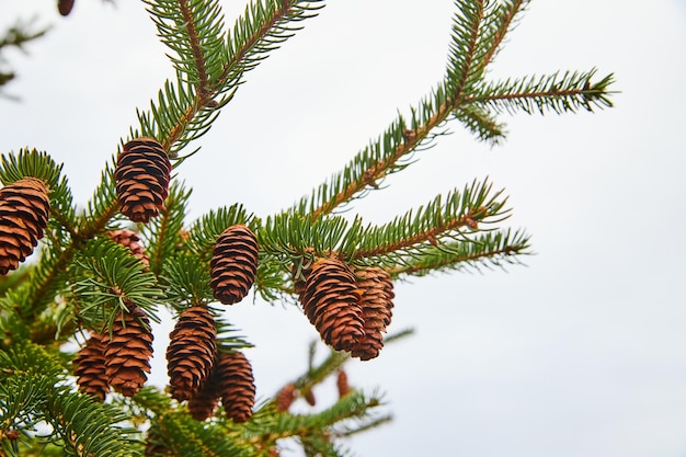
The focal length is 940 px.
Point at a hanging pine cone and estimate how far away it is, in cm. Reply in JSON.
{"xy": [191, 352], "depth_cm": 43.5}
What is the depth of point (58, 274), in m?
0.528
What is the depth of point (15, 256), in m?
0.408
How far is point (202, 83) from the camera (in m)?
0.455
